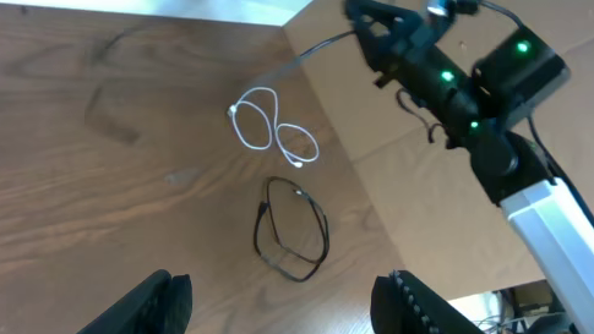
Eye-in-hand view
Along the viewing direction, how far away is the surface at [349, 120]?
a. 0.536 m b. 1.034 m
b. 1.034 m
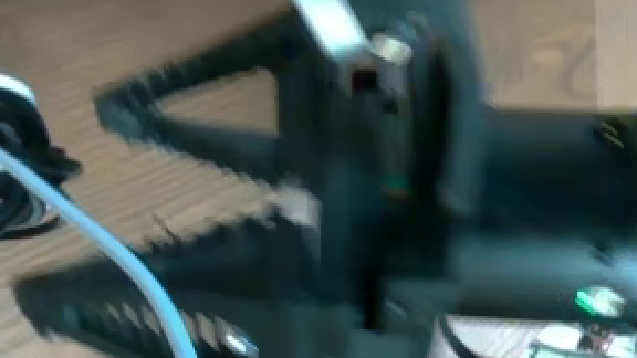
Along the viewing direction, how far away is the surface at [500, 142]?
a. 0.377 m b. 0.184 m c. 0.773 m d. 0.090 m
b. 0.184 m
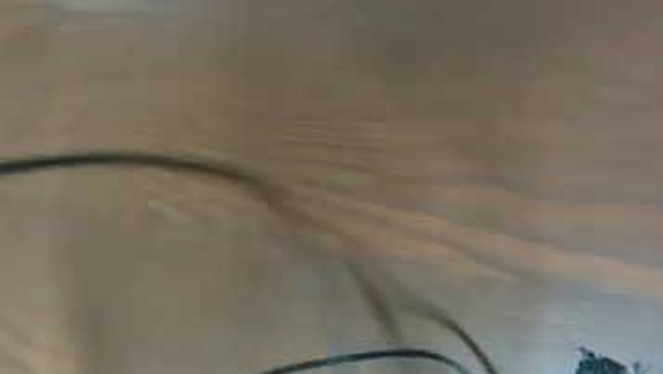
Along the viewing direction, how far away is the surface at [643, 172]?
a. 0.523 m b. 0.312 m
b. 0.312 m
